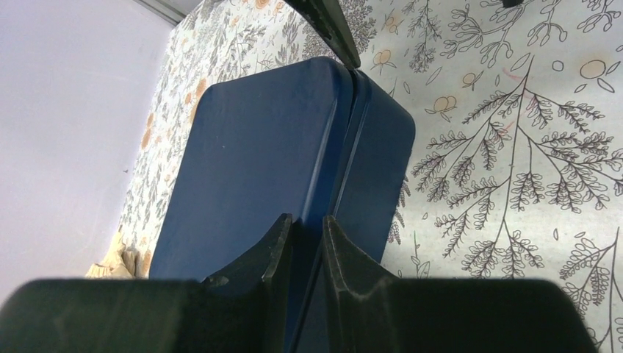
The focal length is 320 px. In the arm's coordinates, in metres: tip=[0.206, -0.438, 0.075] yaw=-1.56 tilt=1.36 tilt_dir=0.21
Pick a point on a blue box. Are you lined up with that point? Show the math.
Blue box: pixel (301, 137)
Going straight down, the gripper lands at: (308, 219)
Error right in the picture ≈ 0.000 m
Error up in the picture ≈ 0.042 m
Picture right, in the arm's axes = (cos(yaw), sin(yaw)) = (cos(-1.56), sin(-1.56)) = (0.011, -1.000)
Picture up, in the arm's axes = (-sin(yaw), cos(yaw)) = (1.000, 0.011)
Move = error right × picture right + error up × picture up = 0.000 × (0.011, -1.000) + 0.042 × (1.000, 0.011) = (0.042, 0.000) m
New position = tip + move = (0.206, -0.438) + (0.042, 0.000) = (0.248, -0.438) m
Distance to move = √(0.042² + 0.000²) = 0.042 m
Lined up (within 0.02 m)? 0.042 ≥ 0.02, so no
